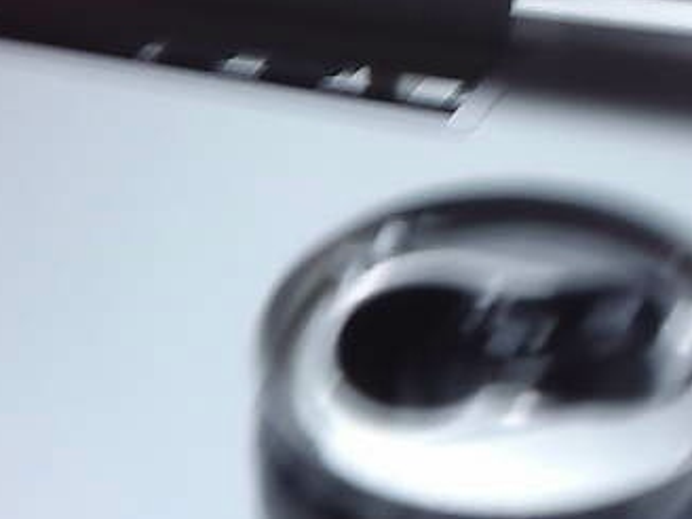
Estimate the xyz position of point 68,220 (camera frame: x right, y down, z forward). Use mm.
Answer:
(-114, -16, 412)

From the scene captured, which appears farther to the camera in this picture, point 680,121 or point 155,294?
point 680,121

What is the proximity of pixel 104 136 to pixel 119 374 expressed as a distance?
180 mm

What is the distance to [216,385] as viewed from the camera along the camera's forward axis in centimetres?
31.8

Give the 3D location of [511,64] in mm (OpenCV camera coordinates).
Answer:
(88, -104, 509)

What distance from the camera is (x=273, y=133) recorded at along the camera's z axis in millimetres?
462

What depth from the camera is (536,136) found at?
442 millimetres

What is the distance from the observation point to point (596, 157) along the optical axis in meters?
0.421

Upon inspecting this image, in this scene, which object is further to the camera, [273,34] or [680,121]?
[273,34]

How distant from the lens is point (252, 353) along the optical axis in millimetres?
329

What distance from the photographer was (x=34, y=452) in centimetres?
29.9

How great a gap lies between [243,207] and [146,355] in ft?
0.315

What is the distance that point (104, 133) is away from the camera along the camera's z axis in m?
0.475

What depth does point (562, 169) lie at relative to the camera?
0.415 meters

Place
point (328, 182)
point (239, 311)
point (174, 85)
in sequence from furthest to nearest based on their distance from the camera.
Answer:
point (174, 85), point (328, 182), point (239, 311)

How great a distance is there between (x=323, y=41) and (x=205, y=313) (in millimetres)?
245

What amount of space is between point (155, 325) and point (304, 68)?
0.218m

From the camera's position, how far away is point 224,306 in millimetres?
353

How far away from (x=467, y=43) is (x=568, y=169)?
0.141 m

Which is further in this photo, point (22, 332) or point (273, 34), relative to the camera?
point (273, 34)

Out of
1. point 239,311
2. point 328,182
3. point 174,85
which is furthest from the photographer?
point 174,85

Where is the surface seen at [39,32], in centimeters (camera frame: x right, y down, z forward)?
(-17.8, -13.2, 58.7)

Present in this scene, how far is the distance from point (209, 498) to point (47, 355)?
9.5cm
